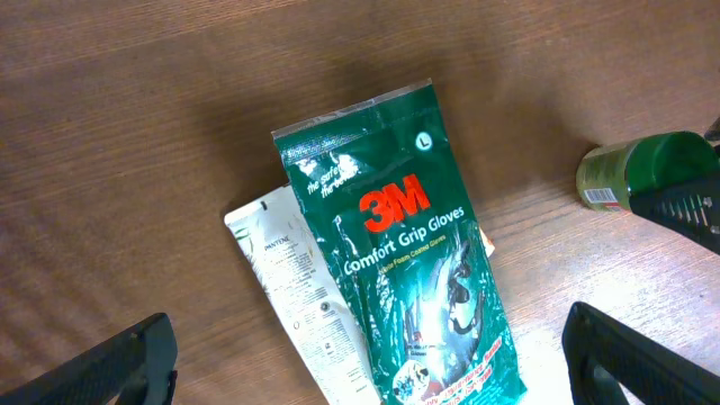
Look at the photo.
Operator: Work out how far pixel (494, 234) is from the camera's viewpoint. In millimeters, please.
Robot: 353
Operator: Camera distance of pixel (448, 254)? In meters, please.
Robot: 0.294
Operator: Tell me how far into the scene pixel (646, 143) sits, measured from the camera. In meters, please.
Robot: 0.298
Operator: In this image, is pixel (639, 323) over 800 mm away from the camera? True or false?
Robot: false
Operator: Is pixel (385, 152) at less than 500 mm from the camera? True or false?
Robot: true
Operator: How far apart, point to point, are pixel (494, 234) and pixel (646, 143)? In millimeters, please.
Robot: 144
